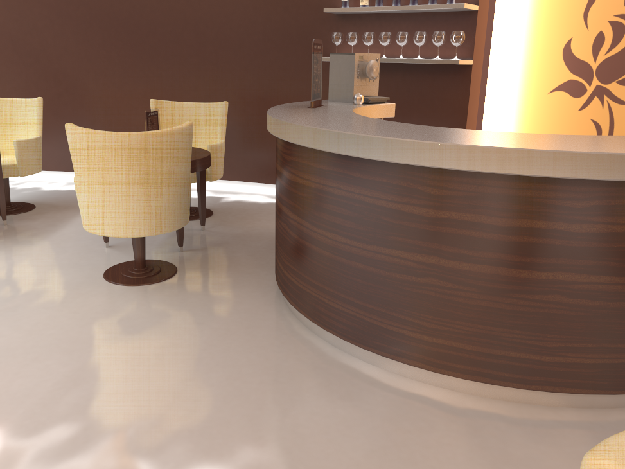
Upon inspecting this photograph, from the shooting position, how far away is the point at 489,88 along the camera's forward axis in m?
5.55

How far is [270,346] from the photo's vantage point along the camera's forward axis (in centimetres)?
288

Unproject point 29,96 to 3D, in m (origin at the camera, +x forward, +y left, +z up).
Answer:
(6.27, 3.13, 1.53)

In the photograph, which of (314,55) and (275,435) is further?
(314,55)

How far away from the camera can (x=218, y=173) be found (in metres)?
5.04

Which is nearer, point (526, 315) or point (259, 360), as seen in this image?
point (526, 315)

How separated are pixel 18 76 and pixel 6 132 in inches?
47.2

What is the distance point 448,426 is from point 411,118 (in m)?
3.46

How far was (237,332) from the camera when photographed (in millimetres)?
3024

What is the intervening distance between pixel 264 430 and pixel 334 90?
8.70ft

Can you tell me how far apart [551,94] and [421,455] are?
13.2 ft

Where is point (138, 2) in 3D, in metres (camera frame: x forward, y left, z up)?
(5.87, 1.80, 2.40)

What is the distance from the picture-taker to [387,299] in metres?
2.55

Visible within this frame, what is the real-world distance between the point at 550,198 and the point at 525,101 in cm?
348

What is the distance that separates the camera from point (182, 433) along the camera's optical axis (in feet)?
7.23

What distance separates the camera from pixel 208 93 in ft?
19.7

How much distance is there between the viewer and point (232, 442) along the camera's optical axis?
2.16 metres

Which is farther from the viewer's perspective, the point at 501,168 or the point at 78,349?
the point at 78,349

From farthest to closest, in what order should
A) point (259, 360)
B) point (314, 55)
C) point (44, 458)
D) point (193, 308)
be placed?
1. point (314, 55)
2. point (193, 308)
3. point (259, 360)
4. point (44, 458)

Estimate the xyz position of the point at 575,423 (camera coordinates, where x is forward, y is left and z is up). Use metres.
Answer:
(2.33, -1.07, -0.77)

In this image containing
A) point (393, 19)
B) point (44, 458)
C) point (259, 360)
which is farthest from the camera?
point (393, 19)

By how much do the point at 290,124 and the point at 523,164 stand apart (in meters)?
1.14

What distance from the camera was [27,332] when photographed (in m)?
2.97
